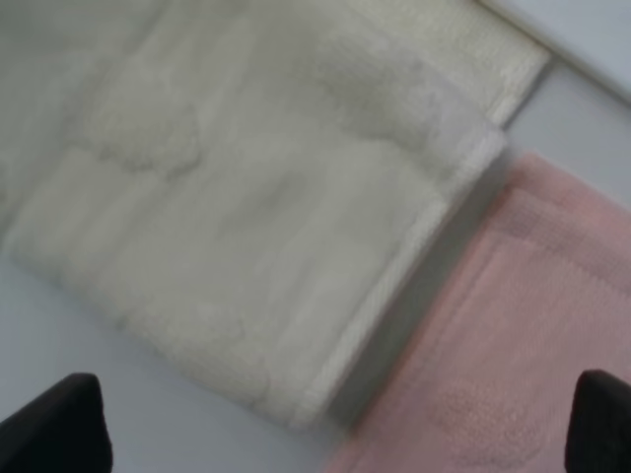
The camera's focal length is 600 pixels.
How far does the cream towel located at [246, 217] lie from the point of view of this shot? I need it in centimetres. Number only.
19.4

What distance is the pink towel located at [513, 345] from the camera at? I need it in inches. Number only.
7.8

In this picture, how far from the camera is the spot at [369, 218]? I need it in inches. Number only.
7.7

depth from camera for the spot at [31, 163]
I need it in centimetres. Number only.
19.3

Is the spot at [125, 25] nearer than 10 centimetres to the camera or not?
No.

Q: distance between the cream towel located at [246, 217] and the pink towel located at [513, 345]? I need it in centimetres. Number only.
9.7

